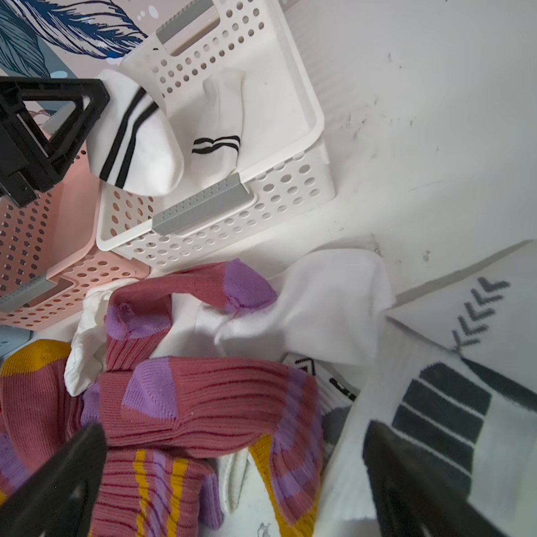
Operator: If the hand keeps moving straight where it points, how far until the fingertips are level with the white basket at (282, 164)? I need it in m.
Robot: About 0.151 m
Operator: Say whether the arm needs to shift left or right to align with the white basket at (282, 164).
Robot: Right
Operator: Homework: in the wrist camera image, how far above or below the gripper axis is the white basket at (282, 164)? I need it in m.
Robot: 0.053 m up
